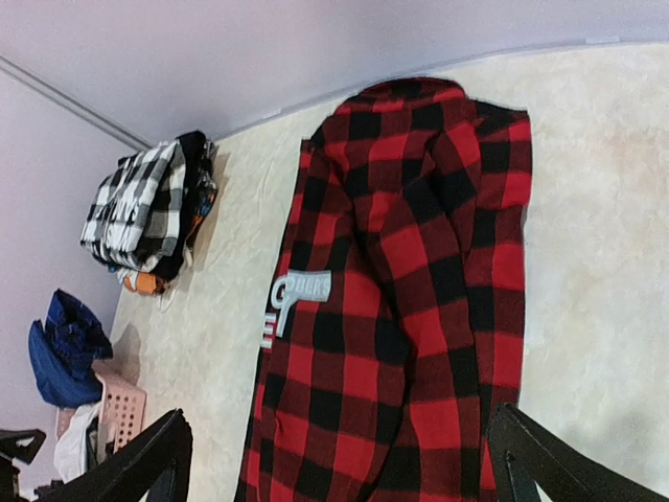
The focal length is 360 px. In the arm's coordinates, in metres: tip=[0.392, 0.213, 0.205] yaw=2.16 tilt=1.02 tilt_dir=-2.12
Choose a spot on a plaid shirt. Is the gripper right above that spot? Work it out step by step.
Plaid shirt: pixel (389, 360)
Where the gripper would land: (479, 410)
Gap right in the picture: about -0.065 m
Gap up in the picture: about 0.046 m
Picture right, in the arm's axes = (cos(yaw), sin(yaw)) = (cos(2.16), sin(2.16)) = (-0.556, 0.831)
Picture up, in the arm's axes = (-sin(yaw), cos(yaw)) = (-0.831, -0.556)
Move = gap right * picture right + gap up * picture up = -0.065 * (-0.556, 0.831) + 0.046 * (-0.831, -0.556) = (-0.002, -0.080) m
New position = tip + move = (0.392, 0.213) + (-0.002, -0.080) = (0.390, 0.133) m
Distance to move = sqrt((-0.002)^2 + (-0.080)^2) = 0.080 m
Lined up (within 0.02 m)? 0.080 >= 0.02, so no
